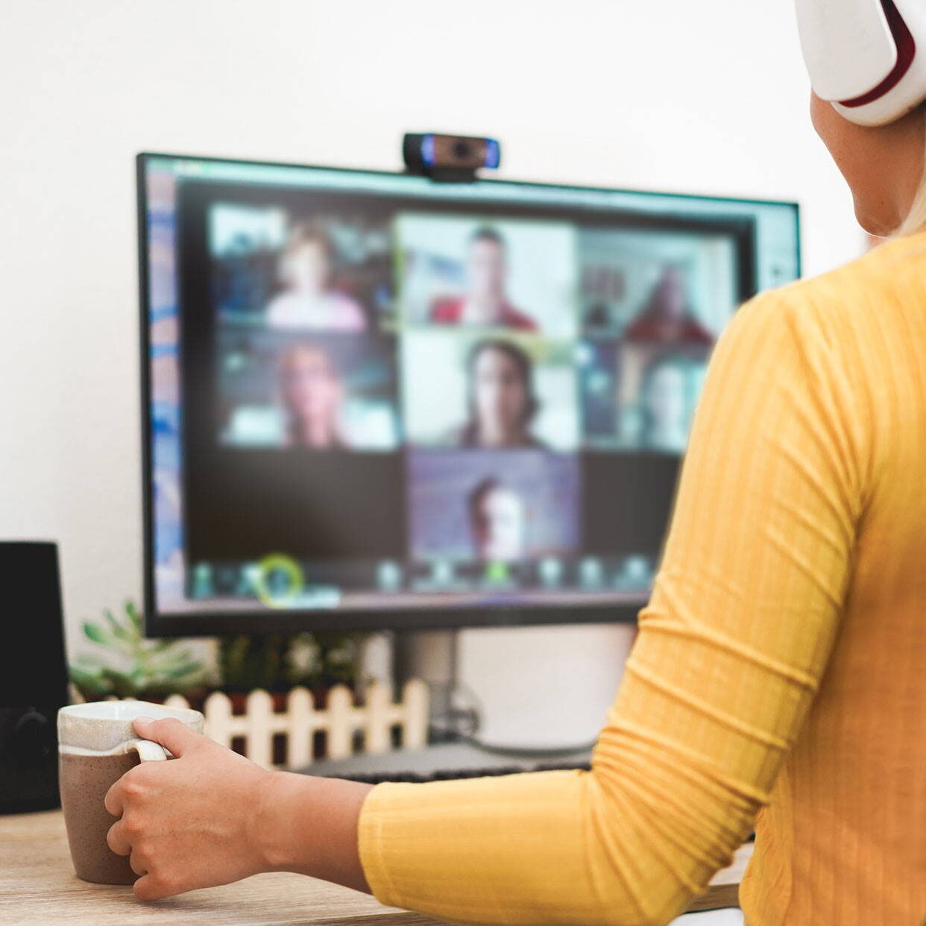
Q1. Depth to the webcam at pixel (449,156), please. Tell me briefly.
A1. Depth: 4.5 ft.

Q2. depth from camera for the computer monitor at pixel (420,390)
Tell me briefly.
A2. Around 4.5 ft.

Q3. Which is the far one, the ceramic mug at pixel (98,769) or the keyboard at pixel (458,773)? Answer in a sentence.
A3. The keyboard is deeper.

Q4. What's the length of the vector from the webcam at pixel (449,156) to the ceramic mug at pixel (98,769)? Tell me briefly.
A4. Just about 2.0 ft.

Q5. How far back from the lens is the spot at (734,523)? Tell me briefly.
A5. About 2.7 ft from the camera.

Q6. What's the distance from my viewpoint to the spot at (376,432)? Tell me briefly.
A6. Somewhere near 4.5 ft.

Q7. what depth is the spot at (300,724) at
Tell me briefly.
A7. Roughly 4.4 ft from the viewpoint.

